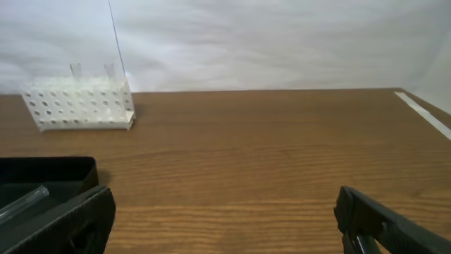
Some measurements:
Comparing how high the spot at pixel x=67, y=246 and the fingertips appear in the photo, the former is lower.
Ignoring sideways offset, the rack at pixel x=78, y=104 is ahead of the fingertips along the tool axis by 33cm.
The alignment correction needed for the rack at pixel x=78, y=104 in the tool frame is 28cm left and 9cm down.
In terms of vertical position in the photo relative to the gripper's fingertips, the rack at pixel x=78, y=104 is further up.
